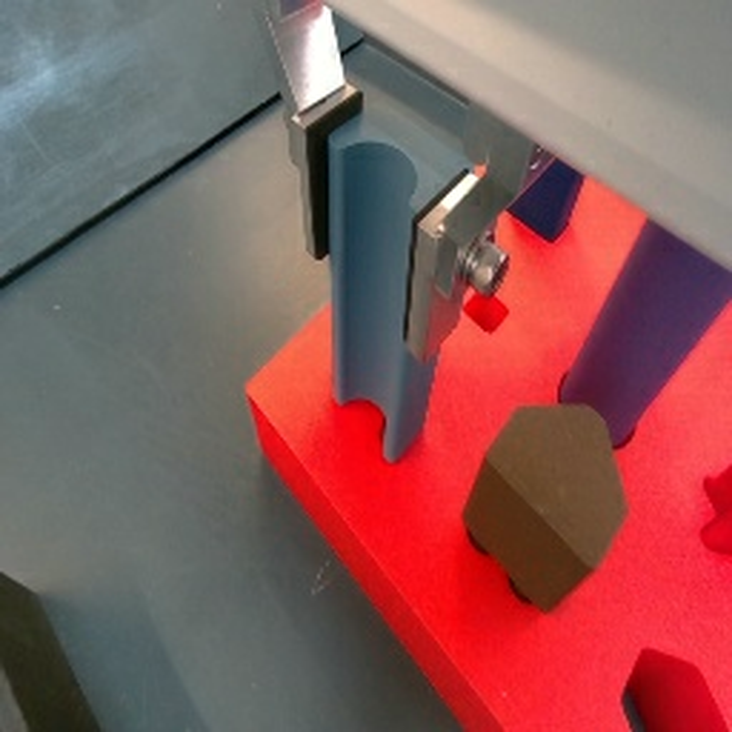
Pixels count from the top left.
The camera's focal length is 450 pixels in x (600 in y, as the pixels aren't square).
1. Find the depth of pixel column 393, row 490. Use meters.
approximately 0.189 meters
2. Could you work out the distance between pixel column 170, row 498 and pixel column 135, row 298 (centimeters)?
approximately 11.9 centimeters
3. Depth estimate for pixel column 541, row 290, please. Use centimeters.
approximately 24.0 centimeters
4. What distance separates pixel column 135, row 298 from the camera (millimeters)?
approximately 302 millimeters
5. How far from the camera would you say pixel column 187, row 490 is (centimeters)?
approximately 24.2 centimeters
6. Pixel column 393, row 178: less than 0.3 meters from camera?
yep
